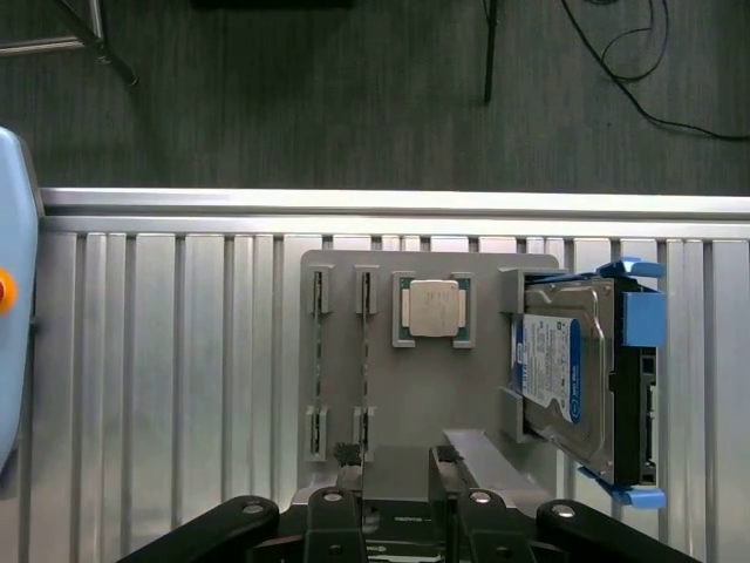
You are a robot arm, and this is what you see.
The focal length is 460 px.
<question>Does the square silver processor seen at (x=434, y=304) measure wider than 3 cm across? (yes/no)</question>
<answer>Yes</answer>
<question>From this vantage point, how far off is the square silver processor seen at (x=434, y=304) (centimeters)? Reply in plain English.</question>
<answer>Roughly 35.6 cm.</answer>
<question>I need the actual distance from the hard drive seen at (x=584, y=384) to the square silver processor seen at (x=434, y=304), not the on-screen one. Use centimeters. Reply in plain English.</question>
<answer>Roughly 13.3 cm.</answer>
